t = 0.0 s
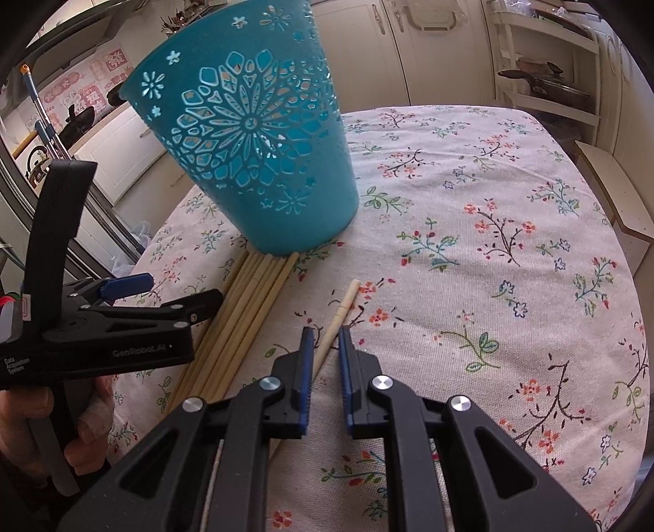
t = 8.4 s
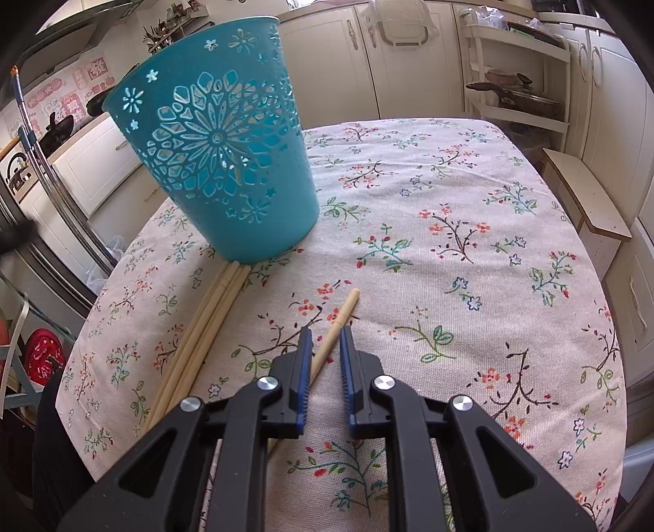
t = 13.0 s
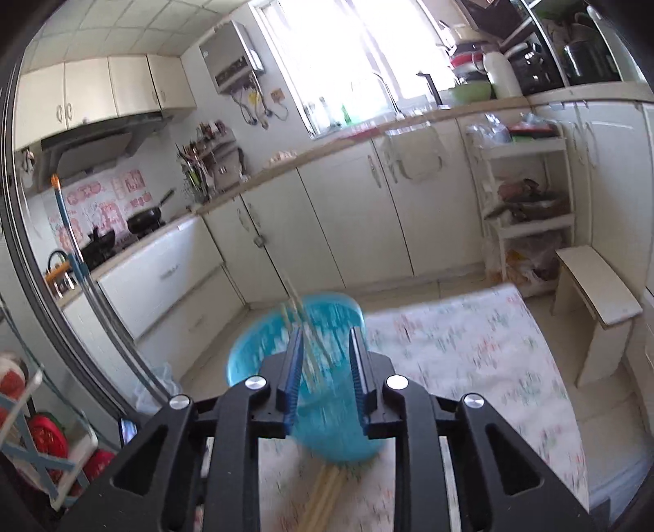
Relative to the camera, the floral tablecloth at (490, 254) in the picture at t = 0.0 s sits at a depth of 127 mm.
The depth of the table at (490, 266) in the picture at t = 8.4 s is 131 mm.
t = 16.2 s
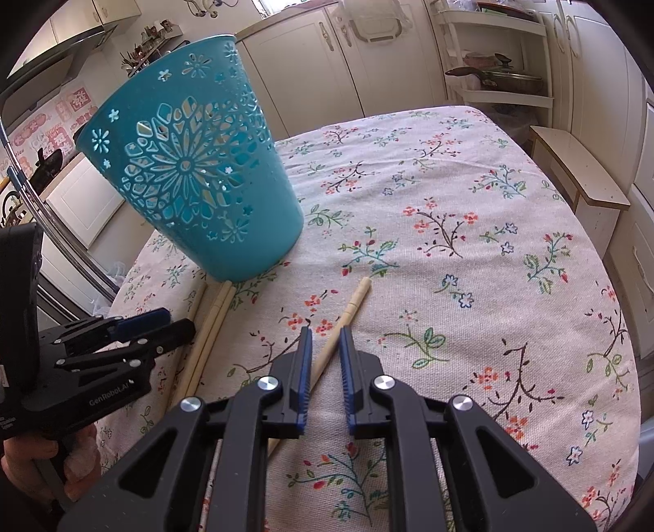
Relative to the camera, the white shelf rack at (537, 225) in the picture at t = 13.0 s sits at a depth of 628 mm.
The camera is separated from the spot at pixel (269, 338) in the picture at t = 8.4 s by 141 mm.
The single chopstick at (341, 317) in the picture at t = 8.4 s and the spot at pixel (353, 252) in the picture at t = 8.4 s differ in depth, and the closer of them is the single chopstick at (341, 317) in the picture at t = 8.4 s.
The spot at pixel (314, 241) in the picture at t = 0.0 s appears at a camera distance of 172 mm.
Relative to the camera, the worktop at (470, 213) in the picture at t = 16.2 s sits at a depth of 149 mm.
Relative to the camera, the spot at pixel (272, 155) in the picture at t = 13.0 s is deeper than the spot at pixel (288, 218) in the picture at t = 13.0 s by 391 mm.
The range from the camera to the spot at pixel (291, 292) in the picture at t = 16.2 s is 163 mm.
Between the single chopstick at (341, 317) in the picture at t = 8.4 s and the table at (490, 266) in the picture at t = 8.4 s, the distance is 97 mm.
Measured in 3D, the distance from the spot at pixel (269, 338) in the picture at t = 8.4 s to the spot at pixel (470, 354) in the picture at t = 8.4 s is 110 mm.
